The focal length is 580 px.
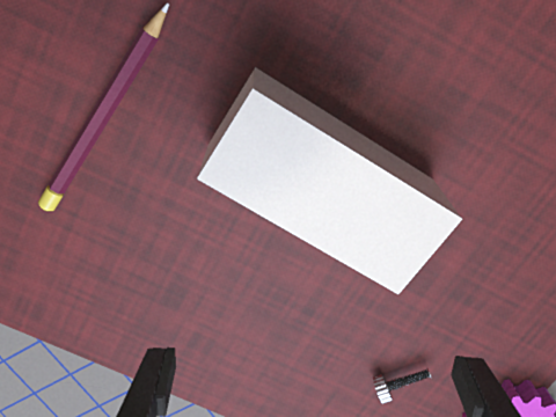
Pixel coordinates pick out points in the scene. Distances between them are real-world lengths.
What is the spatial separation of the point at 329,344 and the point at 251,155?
0.440ft

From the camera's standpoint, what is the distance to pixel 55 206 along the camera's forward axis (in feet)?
0.889

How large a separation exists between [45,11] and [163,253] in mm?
123

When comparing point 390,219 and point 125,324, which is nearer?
point 390,219

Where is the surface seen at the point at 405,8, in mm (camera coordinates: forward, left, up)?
(244, -53, 83)

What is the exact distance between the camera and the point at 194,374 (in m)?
0.319

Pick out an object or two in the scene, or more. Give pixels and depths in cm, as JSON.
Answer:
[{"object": "block", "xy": [327, 183], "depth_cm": 22.7}, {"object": "bolt", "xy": [396, 383], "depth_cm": 31.1}, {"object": "pencil", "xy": [103, 111], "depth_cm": 25.1}]

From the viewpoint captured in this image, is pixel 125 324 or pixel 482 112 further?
pixel 125 324

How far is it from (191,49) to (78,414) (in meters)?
0.220

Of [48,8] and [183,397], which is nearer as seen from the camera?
[48,8]

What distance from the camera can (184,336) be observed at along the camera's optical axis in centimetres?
30.8

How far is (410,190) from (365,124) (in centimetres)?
4.8

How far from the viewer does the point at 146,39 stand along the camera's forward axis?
0.785 ft

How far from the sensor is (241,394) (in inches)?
12.77

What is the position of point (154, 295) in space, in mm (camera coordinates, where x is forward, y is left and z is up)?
(298, 64, -45)

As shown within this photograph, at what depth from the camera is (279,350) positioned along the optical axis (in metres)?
0.313

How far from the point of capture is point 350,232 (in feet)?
0.774

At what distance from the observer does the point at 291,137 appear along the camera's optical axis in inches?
8.64
